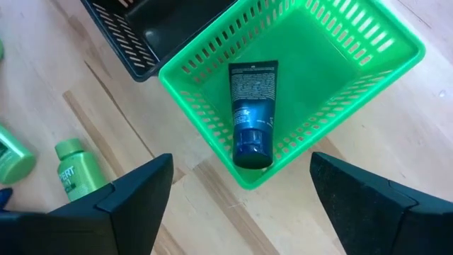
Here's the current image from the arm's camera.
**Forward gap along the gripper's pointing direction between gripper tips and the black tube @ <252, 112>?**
69 millimeters

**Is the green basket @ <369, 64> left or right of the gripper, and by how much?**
Right 107 millimeters

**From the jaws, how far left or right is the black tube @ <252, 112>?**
Right 9 millimeters

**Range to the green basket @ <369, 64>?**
187 millimeters

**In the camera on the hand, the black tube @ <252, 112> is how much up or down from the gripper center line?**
Up 6 millimeters

